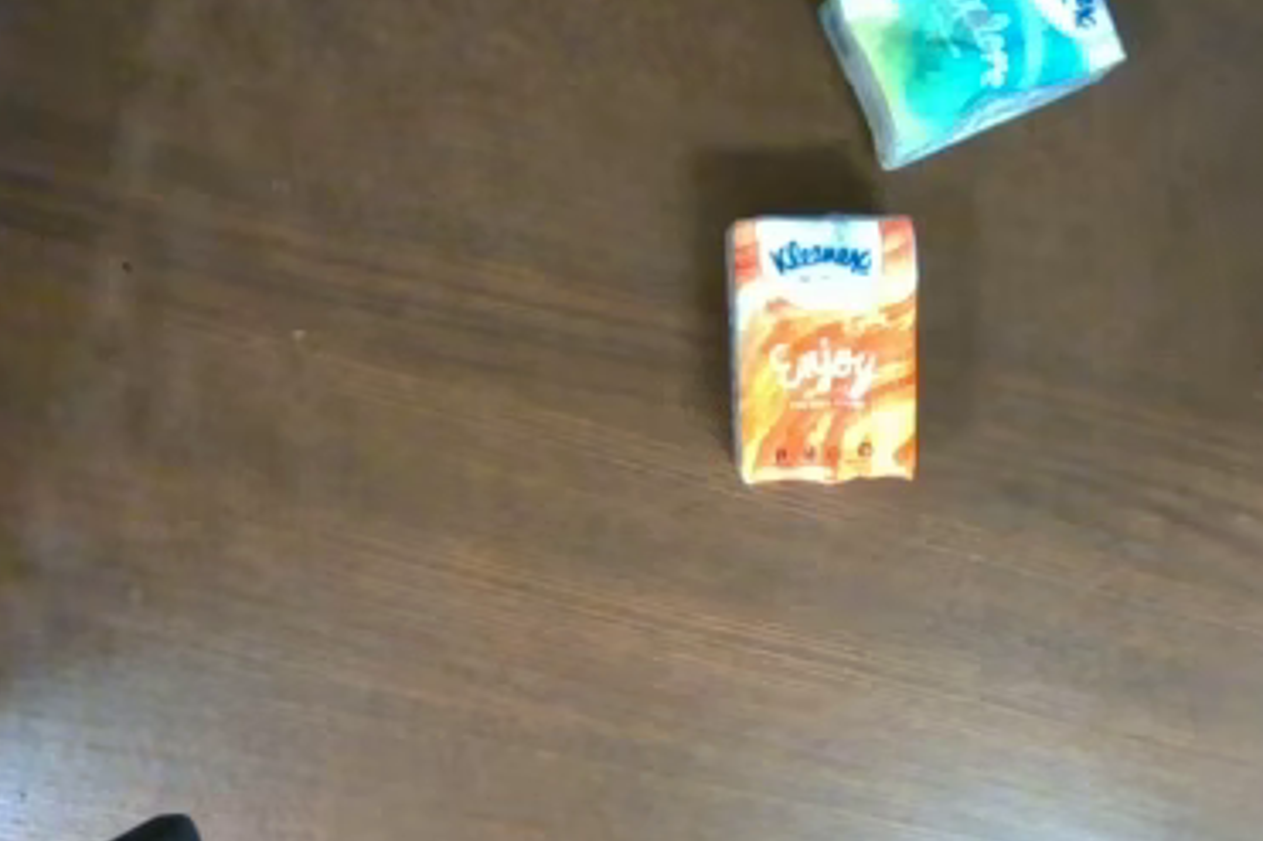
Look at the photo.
Set the gripper width for the orange pack located at column 818, row 263: how wide is it, in cm? Answer in JSON.
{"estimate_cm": 5.1}
Check the length of the orange pack located at column 818, row 263. In cm, please. Answer in JSON.
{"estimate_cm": 7.3}
